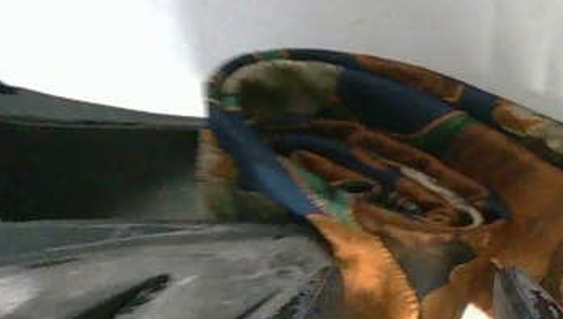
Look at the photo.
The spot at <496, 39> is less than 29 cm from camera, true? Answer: Yep
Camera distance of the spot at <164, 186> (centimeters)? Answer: 20.2 cm
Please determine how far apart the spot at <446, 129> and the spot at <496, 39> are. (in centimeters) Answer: 2.5 cm
